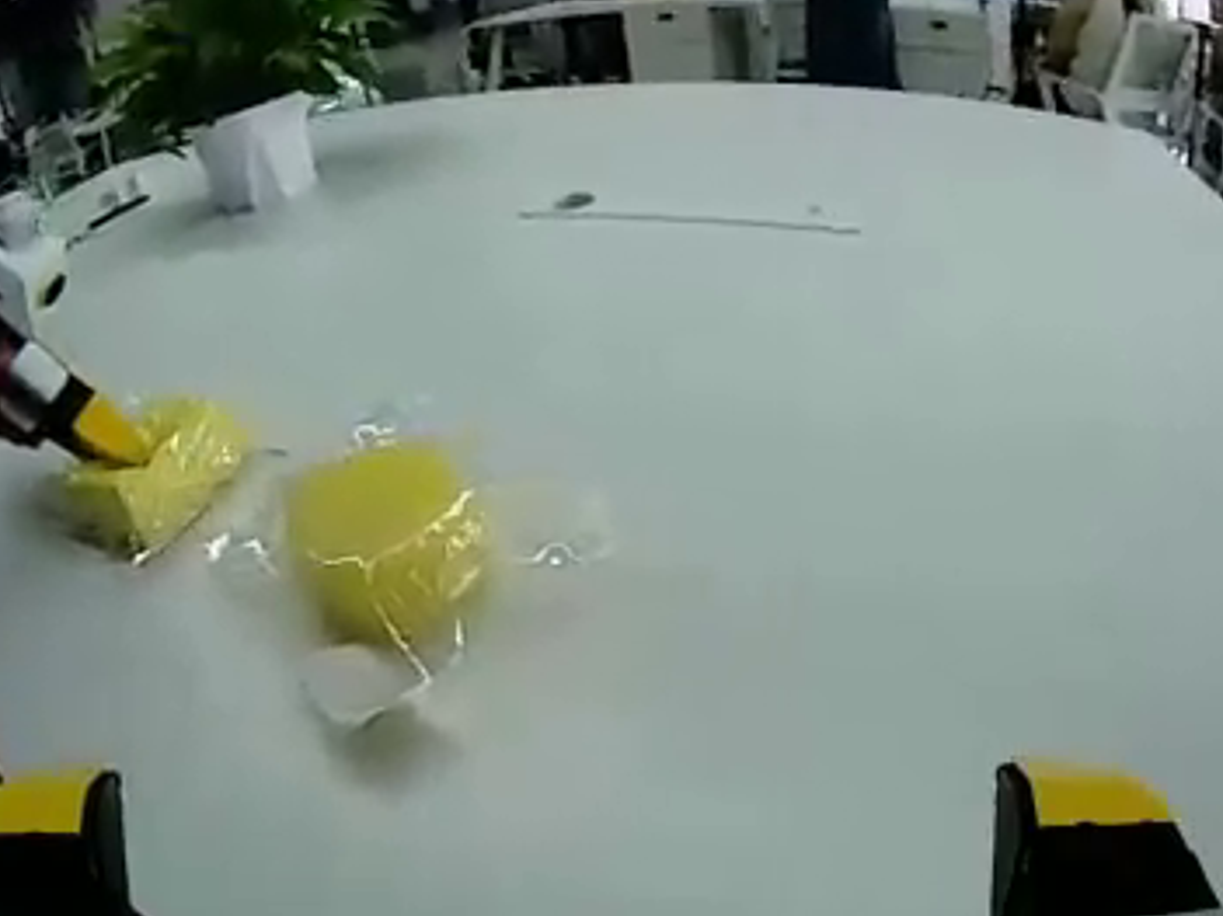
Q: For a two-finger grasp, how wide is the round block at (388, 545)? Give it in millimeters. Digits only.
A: 75
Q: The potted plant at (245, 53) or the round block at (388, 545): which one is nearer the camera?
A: round block
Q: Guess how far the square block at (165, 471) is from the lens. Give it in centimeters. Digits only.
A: 33.7
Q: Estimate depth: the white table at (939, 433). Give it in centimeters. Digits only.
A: 32.2
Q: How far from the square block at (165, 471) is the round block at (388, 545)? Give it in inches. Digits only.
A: 6.4
